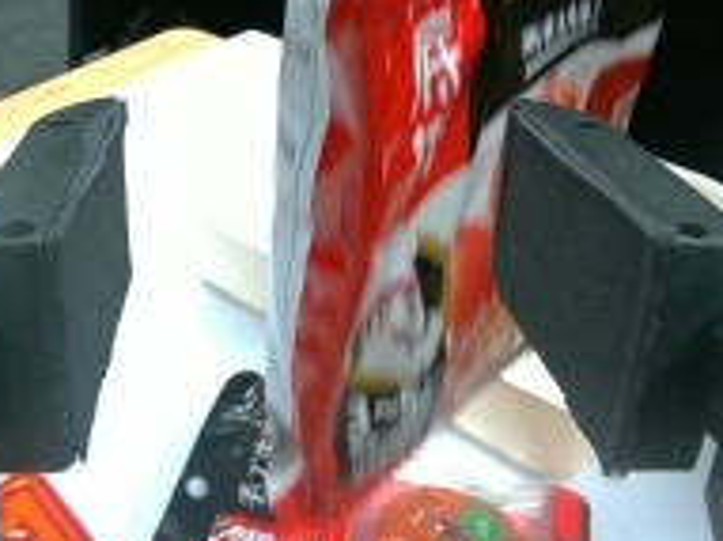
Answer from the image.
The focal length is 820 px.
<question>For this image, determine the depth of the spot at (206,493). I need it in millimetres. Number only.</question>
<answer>317</answer>
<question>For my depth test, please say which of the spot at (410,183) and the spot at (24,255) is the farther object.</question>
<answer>spot at (410,183)</answer>
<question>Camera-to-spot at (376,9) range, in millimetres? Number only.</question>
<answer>147</answer>
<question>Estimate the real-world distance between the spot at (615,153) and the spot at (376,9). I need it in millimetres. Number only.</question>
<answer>67</answer>
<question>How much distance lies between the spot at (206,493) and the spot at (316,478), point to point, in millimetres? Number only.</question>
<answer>128</answer>
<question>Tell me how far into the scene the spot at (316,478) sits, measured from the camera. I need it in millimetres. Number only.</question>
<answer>204</answer>
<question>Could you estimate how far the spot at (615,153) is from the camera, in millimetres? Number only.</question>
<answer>96</answer>
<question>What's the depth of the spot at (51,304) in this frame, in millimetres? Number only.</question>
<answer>76</answer>
